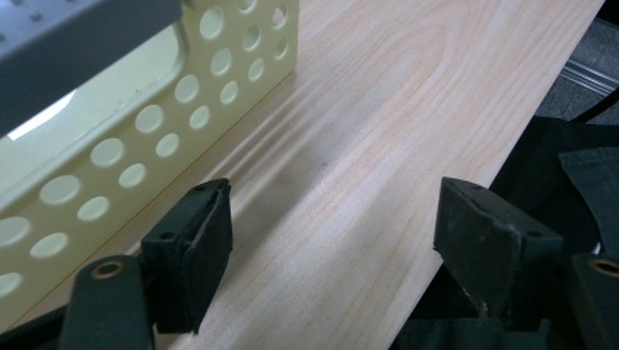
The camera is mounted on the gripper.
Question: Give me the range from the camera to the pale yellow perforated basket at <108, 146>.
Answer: 8.7 cm

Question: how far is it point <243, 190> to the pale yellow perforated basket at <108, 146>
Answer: 5.2 cm

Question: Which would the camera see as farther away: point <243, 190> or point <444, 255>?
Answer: Point <243, 190>

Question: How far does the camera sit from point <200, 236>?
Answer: 7.0 cm

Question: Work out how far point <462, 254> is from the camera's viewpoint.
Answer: 8.3 cm

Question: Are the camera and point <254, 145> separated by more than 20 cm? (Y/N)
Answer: N

